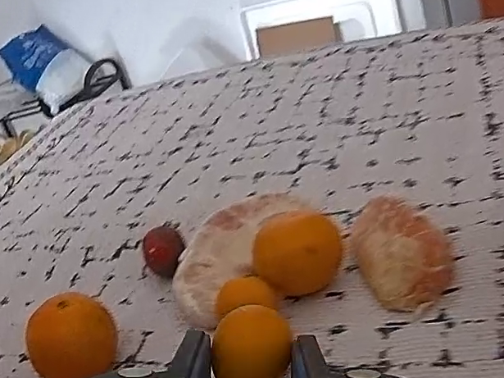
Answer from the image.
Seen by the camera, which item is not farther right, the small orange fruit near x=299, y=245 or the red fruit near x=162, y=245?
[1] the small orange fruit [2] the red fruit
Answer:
[2] the red fruit
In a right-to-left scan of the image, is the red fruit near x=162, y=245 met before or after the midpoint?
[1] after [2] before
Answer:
[1] after
